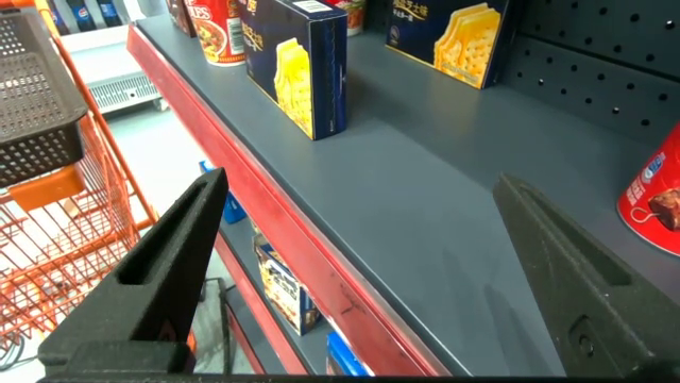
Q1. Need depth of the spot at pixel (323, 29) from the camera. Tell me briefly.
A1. Close to 27.7 centimeters.

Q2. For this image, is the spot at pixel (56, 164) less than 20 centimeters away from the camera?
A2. no

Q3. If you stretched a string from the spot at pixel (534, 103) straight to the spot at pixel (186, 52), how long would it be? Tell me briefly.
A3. Around 44.4 centimeters, point to point.

